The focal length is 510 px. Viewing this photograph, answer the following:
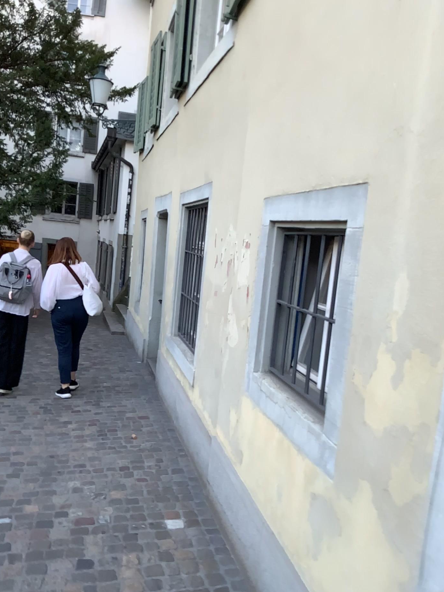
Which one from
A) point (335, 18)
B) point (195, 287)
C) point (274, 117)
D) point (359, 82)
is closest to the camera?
point (359, 82)

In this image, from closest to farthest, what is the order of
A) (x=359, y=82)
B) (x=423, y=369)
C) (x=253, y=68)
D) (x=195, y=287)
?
(x=423, y=369), (x=359, y=82), (x=253, y=68), (x=195, y=287)

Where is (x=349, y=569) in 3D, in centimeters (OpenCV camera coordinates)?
(40, 86, 160)

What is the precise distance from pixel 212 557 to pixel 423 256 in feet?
6.63

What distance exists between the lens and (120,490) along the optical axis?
3.30m

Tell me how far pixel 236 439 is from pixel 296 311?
0.89 meters

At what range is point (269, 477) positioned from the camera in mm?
2319

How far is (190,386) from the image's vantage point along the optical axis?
4.25 metres

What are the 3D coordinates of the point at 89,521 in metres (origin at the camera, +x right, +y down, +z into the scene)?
(-0.75, 1.27, 2.90)

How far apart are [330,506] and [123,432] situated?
2.90 meters

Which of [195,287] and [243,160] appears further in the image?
[195,287]

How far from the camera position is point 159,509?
3.08m

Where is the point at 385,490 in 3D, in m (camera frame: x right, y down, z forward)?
(0.46, 0.55, 1.45)

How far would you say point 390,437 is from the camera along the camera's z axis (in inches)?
56.7

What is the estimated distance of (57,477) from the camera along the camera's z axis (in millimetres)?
3420

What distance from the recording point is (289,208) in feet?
7.74

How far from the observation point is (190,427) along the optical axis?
3.92 metres

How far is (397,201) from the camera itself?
1.49m

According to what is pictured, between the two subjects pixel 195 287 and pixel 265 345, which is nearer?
pixel 265 345

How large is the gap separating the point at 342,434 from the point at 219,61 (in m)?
3.16

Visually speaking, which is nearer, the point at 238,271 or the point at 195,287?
the point at 238,271

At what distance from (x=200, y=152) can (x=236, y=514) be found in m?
2.96

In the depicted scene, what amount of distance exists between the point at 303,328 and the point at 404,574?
3.62 ft
